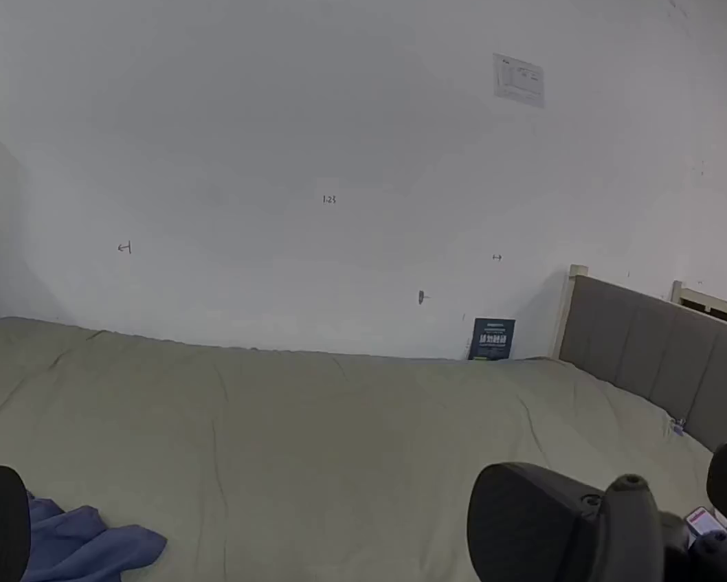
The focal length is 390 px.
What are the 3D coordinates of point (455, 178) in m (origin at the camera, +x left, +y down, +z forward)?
(-0.319, -0.362, 1.265)

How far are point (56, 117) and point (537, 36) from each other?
1.773m

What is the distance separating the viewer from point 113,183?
101.9cm

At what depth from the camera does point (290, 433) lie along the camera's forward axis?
708 millimetres

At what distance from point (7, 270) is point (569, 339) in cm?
204.0

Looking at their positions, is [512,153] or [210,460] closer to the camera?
[210,460]

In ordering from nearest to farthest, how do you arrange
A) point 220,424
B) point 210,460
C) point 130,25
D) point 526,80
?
point 210,460, point 220,424, point 130,25, point 526,80

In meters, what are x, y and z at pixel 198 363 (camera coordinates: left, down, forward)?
(0.421, 0.195, 0.939)

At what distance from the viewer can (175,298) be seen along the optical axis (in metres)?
1.134

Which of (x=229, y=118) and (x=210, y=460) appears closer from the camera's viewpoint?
(x=210, y=460)

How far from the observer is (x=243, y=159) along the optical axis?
43.38 inches

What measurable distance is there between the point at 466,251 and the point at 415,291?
22.6 centimetres

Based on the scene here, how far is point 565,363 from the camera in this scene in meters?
1.292

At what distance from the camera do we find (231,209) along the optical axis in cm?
112.4

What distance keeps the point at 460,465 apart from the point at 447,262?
2.480ft

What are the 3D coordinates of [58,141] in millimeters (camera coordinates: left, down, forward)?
(973, -505, 939)

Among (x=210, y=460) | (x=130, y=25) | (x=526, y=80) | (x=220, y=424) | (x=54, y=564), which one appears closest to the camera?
(x=54, y=564)

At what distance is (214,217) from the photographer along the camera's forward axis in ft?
3.662

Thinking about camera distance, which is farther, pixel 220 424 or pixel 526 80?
pixel 526 80

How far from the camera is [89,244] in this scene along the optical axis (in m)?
1.035

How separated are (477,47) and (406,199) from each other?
2.064 feet

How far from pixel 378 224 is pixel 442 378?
1.660 ft

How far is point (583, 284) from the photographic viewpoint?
1306 millimetres
